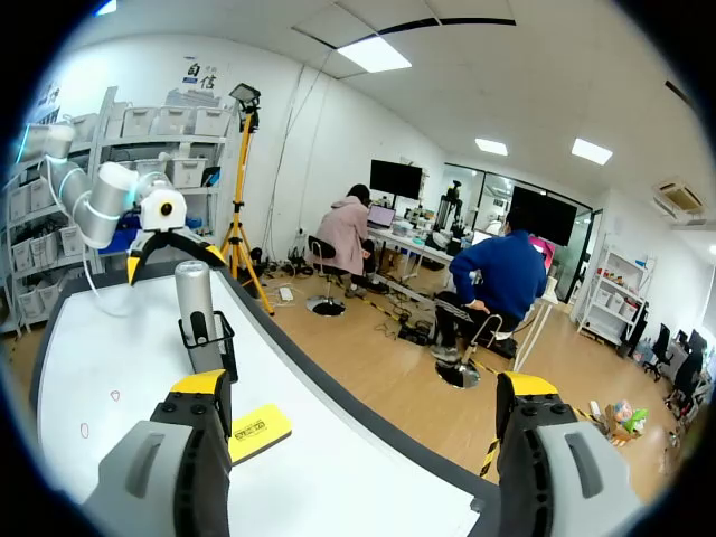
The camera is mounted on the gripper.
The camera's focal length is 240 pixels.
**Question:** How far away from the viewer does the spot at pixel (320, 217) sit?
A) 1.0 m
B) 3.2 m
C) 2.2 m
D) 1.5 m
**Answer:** B

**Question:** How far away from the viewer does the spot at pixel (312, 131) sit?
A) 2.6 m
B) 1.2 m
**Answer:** A

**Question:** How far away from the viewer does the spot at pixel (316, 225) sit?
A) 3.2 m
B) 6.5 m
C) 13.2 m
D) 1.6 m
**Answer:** A

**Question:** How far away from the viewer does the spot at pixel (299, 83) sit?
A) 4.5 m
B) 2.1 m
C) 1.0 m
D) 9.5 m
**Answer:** B

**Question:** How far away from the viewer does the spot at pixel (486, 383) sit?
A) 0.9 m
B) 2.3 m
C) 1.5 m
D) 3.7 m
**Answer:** C

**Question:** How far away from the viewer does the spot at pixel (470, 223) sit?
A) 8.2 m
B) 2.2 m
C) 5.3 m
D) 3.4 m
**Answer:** C

